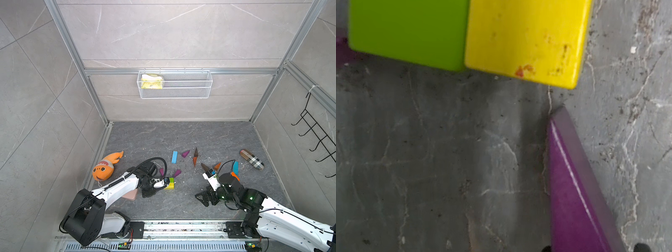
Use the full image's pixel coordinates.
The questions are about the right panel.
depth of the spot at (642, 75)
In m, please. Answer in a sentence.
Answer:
In this image, the depth of the spot at (642, 75) is roughly 0.088m.
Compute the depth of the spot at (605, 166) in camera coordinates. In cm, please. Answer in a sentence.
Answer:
In this image, the depth of the spot at (605, 166) is roughly 10.1cm.
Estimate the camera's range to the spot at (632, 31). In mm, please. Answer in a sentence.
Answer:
Along the camera's viewing axis, the spot at (632, 31) is 86mm out.
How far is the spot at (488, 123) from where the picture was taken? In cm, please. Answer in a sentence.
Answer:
The camera is separated from the spot at (488, 123) by 11.1cm.
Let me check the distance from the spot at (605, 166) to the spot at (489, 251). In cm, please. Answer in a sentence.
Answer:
The Euclidean distance from the spot at (605, 166) to the spot at (489, 251) measures 5.9cm.
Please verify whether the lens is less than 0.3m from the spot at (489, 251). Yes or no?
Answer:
Yes.
